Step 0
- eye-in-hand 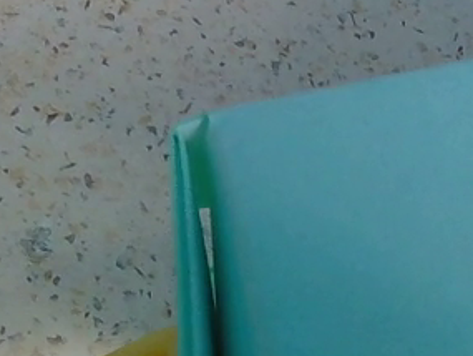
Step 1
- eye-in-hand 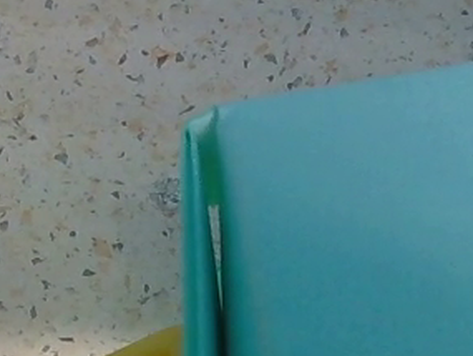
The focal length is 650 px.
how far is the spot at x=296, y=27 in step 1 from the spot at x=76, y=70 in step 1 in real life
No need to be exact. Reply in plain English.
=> Approximately 5 centimeters.
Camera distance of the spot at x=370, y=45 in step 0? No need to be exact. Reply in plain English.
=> About 19 centimeters.
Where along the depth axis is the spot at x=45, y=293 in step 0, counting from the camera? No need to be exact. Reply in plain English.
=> It's roughly 16 centimeters from the lens.
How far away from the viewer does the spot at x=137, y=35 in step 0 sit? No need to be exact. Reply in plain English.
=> Somewhere near 17 centimeters.
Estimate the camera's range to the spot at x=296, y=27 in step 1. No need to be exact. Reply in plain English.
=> Close to 15 centimeters.
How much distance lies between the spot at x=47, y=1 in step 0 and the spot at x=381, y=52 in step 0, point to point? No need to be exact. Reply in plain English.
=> Roughly 10 centimeters.
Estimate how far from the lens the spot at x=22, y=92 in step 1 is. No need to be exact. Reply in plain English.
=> Its depth is about 15 centimeters.
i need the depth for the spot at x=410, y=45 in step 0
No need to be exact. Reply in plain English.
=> Approximately 20 centimeters.
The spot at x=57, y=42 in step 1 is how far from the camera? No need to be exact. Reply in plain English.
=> Roughly 15 centimeters from the viewpoint.
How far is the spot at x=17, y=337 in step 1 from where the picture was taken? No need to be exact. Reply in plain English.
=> About 14 centimeters from the camera.
